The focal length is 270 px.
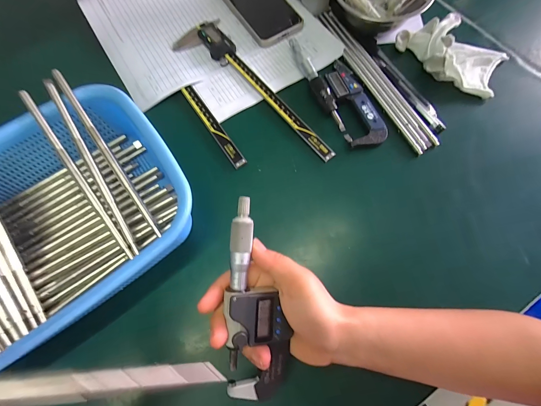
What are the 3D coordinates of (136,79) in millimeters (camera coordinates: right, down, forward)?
(-183, -169, 370)

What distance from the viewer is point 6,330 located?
247mm

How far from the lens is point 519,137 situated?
313mm

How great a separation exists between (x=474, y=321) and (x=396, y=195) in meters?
0.133

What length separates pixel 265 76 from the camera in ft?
1.210

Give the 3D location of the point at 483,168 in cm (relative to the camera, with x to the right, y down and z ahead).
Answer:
(23.9, -3.9, 30.5)

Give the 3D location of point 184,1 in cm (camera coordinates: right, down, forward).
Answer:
(-13.1, -30.6, 41.2)

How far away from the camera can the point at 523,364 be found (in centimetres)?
20.1

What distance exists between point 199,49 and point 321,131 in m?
0.215

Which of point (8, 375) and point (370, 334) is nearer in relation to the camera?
point (370, 334)

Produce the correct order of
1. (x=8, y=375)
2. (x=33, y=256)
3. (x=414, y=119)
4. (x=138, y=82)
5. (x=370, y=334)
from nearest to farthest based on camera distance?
(x=370, y=334) < (x=8, y=375) < (x=33, y=256) < (x=414, y=119) < (x=138, y=82)

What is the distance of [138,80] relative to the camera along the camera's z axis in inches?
14.55

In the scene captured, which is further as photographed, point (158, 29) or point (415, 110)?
point (158, 29)

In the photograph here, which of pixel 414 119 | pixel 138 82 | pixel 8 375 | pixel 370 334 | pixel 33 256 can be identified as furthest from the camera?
pixel 138 82

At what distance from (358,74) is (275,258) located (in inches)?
10.93

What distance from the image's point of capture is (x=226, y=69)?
37.5cm

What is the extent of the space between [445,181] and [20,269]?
45.4cm

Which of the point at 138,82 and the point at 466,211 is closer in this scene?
the point at 466,211

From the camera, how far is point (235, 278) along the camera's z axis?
21.9cm

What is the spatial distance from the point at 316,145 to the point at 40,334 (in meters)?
0.318

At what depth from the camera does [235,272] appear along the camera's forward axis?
21.9cm

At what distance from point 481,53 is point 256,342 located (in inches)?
17.09

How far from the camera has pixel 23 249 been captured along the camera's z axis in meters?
0.299
